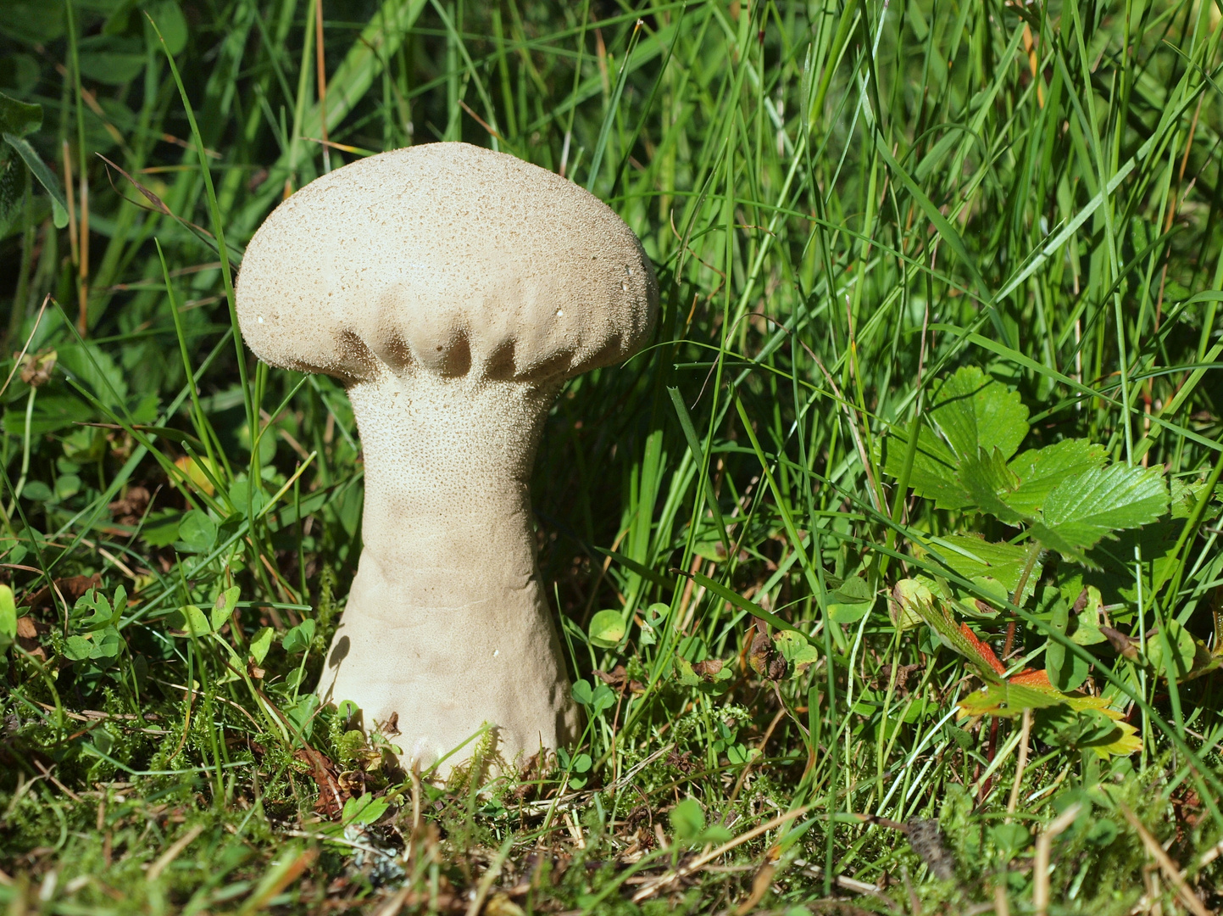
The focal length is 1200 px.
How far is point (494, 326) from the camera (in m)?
0.24
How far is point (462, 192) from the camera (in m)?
0.24
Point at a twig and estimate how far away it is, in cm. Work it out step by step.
Location: (715, 854)
Edges: (632, 898), (808, 805)
Size in the image = √((808 - 632)² + (898 - 805)²) = 199 px
True size ≈ 3.7 cm
Depth = focal length · true size / size in the image = 1200 · 3.7 / 199 = 22.3 cm
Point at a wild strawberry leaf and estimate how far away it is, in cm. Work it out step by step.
Location: (1099, 507)
Edges: (1032, 535), (1162, 480)
Size in the image = √((1162 - 1032)² + (535 - 480)²) = 141 px
True size ≈ 2.9 cm
Depth = focal length · true size / size in the image = 1200 · 2.9 / 141 = 24.7 cm
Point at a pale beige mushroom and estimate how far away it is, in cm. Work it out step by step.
Location: (447, 413)
Edges: (438, 143), (458, 761)
Size in the image = √((458 - 438)² + (761 - 143)²) = 618 px
True size ≈ 13.1 cm
Depth = focal length · true size / size in the image = 1200 · 13.1 / 618 = 25.4 cm
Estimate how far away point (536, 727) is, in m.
0.28
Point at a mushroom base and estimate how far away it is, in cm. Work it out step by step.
Location: (452, 574)
Edges: (436, 376), (458, 762)
Size in the image = √((458 - 436)² + (762 - 376)²) = 387 px
True size ≈ 8.7 cm
Depth = focal length · true size / size in the image = 1200 · 8.7 / 387 = 27.0 cm
